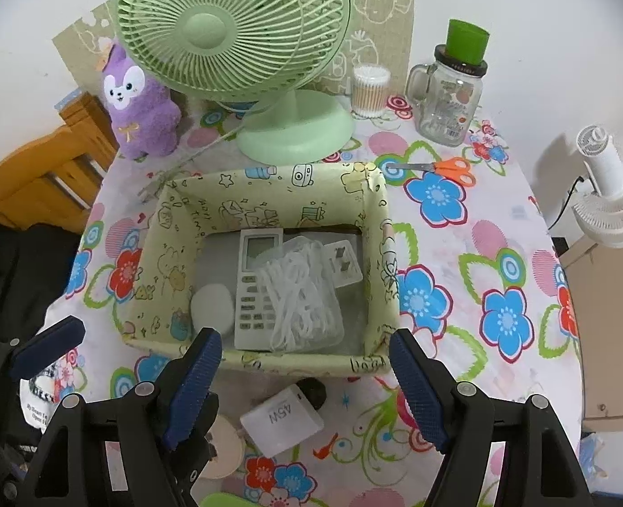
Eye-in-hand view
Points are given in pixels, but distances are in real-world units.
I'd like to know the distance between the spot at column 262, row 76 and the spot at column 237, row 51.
I'd say 1.4 inches.
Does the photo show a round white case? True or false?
True.
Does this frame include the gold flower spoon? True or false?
False.
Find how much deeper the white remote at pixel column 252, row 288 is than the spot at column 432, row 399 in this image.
7.1 inches, approximately.
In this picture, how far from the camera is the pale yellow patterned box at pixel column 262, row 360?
It's about 6.1 inches away.
